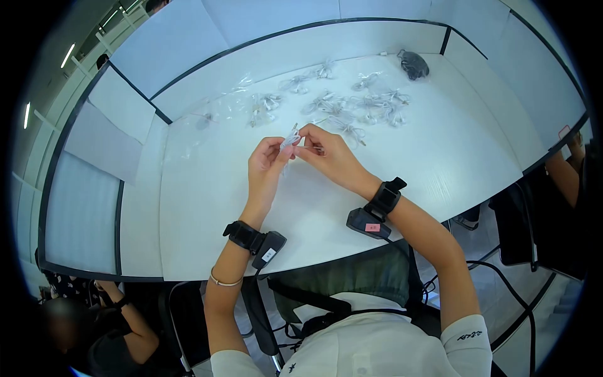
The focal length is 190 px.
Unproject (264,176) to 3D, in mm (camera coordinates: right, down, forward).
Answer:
(-58, -16, 274)

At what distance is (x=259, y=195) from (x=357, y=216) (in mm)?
146

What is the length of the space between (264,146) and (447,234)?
0.329 metres

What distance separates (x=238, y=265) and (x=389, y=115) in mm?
412

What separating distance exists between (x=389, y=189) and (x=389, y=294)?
0.256m

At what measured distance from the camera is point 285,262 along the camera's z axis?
319mm

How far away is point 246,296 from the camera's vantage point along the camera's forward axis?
347mm

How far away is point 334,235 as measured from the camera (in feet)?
1.044

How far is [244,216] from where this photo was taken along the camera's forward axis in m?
0.283

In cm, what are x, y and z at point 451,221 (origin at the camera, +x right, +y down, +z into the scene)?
(74.7, 17.6, 76.0)

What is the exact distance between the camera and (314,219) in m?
0.333

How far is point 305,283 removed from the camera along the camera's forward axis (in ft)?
1.373

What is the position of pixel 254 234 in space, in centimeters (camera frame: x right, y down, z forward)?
(-7.8, 7.3, 28.7)

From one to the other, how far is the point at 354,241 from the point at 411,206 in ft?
0.369

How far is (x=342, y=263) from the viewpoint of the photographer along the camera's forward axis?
0.413 m

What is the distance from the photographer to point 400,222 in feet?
0.871

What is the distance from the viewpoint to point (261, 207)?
27.9 cm

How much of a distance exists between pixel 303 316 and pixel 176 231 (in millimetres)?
363
